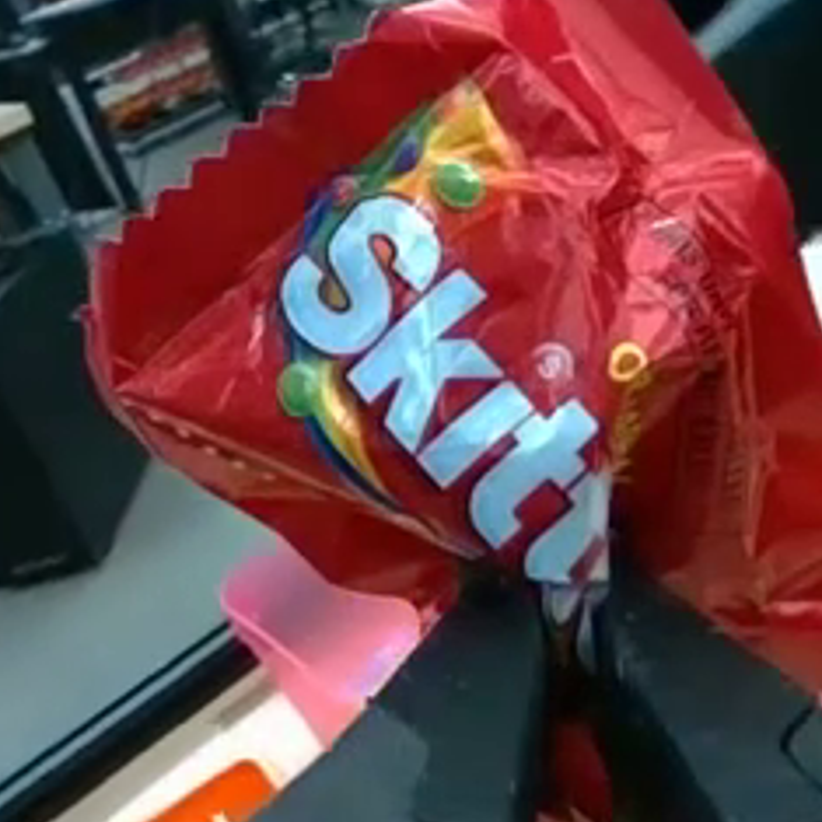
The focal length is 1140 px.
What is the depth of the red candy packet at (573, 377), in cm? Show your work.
Real size ≈ 5.5 cm
Opposite edges: (306, 559), (795, 227)
Size in the image = √((795 - 306)² + (559 - 227)²) = 591 px
Distance = focal length · real size / size in the image = 1140 · 5.5 / 591 = 10.6 cm
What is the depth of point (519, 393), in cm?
9.5
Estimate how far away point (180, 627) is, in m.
2.155
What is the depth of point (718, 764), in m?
0.067
